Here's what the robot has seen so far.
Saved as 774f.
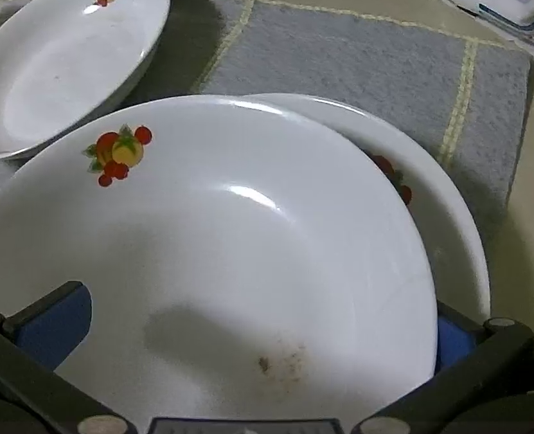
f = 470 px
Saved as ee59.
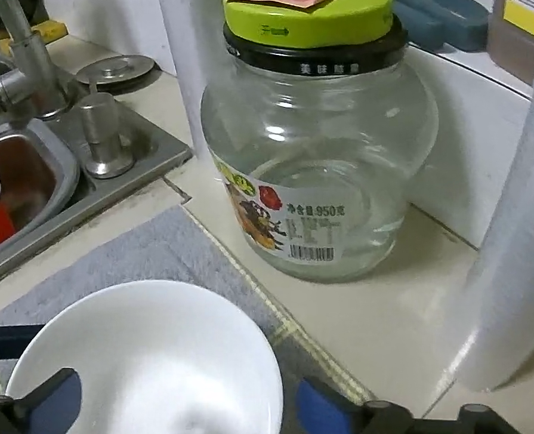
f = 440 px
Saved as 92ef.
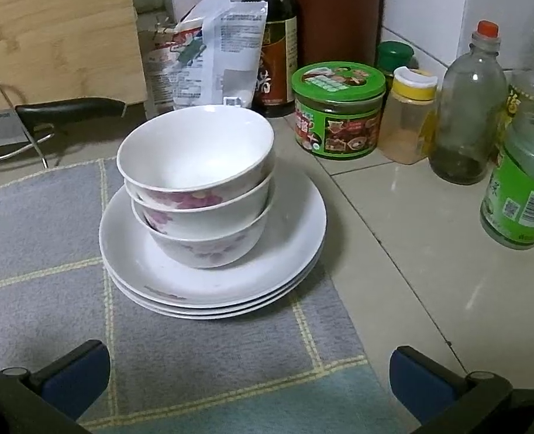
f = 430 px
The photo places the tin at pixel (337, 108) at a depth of 42 cm.
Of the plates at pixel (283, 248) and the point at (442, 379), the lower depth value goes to the point at (442, 379).
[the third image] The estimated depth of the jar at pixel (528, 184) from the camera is 31 cm.
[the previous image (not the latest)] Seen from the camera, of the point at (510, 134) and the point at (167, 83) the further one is the point at (167, 83).
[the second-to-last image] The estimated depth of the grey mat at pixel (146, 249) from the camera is 27 cm.
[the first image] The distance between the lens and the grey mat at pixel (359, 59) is 24 cm.
